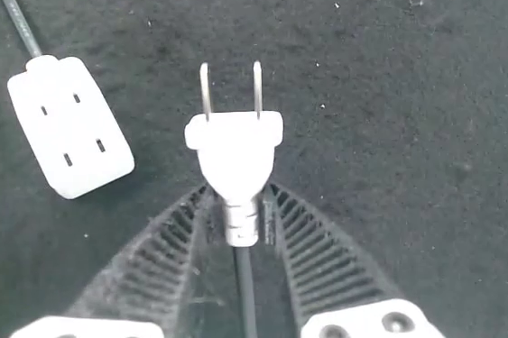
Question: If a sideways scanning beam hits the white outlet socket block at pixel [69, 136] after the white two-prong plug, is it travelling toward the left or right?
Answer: left

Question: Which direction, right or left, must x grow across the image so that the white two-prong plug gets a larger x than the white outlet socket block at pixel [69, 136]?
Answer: right

